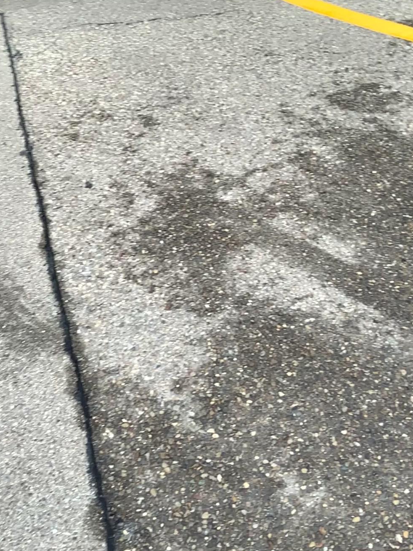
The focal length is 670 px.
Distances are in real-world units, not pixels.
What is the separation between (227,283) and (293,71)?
1.57 m

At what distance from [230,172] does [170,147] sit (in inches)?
12.6

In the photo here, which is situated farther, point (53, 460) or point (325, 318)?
point (325, 318)

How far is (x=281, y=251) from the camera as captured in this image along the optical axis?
7.25ft

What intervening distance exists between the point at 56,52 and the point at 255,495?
2.77 meters

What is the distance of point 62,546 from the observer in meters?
1.50

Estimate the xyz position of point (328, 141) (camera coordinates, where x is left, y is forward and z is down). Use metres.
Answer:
(-0.50, 2.73, -0.55)

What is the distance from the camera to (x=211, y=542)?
1491mm

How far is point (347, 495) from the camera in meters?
1.55

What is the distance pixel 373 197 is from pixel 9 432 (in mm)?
1464

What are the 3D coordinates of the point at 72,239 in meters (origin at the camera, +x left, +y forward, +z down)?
(0.46, 2.30, -0.13)

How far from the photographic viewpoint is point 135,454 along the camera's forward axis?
166 centimetres

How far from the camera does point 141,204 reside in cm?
245

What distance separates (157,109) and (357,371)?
5.51 ft

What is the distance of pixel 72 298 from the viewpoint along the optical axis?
2085 mm

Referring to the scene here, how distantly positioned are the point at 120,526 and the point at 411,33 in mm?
3021

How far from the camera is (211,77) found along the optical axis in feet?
10.6

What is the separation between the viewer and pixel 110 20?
385 centimetres

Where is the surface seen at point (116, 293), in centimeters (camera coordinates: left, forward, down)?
(28, 209, 5)
